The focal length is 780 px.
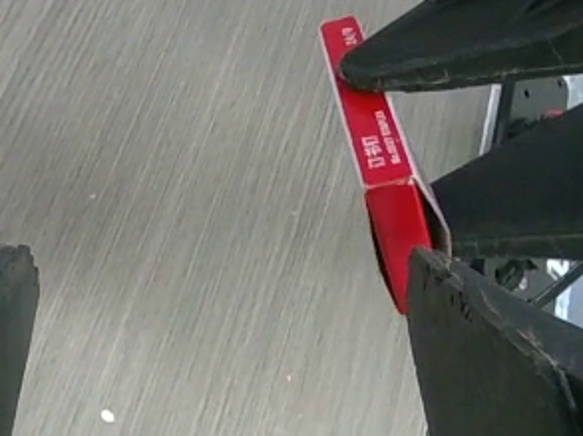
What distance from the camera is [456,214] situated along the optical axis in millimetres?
192

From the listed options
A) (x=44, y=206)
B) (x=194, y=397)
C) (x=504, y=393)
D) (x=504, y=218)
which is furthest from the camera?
(x=194, y=397)

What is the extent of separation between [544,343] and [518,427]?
0.010m

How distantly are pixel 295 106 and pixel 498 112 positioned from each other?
198 millimetres

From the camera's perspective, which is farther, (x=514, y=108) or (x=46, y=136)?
(x=514, y=108)

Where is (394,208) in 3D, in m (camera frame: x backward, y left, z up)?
(-0.153, -0.020, 0.002)

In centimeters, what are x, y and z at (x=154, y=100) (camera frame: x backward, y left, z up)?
(-32.3, 5.8, 4.9)

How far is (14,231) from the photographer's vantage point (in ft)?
0.887

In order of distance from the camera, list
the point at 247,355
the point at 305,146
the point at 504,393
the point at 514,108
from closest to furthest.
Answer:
the point at 504,393 < the point at 247,355 < the point at 305,146 < the point at 514,108

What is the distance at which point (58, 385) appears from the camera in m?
0.276

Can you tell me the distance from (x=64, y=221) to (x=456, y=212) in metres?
0.155

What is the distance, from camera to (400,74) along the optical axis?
16.7 centimetres

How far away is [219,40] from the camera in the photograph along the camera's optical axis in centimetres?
35.5

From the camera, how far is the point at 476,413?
11.1cm

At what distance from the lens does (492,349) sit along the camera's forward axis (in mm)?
104

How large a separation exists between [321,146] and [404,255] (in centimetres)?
24.1

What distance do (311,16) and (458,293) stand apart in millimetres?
310

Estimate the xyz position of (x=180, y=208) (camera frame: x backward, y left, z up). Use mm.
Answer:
(-326, 47, 4)

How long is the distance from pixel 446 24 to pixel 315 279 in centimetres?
22.1

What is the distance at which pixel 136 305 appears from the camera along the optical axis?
304 millimetres

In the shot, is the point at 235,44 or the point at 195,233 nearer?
the point at 195,233

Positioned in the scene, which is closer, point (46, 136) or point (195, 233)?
point (46, 136)

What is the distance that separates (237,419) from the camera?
33.4 cm
